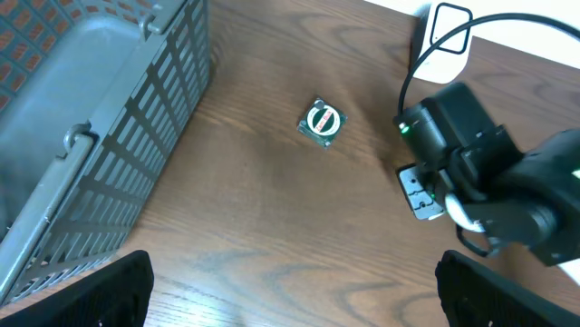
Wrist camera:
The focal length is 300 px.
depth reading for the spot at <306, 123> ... 19.3 inches
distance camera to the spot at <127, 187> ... 12.7 inches
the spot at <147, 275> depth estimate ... 3.8 inches
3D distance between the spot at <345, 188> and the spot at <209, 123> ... 9.9 inches
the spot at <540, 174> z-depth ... 7.4 inches
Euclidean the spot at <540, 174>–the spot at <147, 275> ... 9.0 inches
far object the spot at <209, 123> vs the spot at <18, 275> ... The spot at <209, 123>
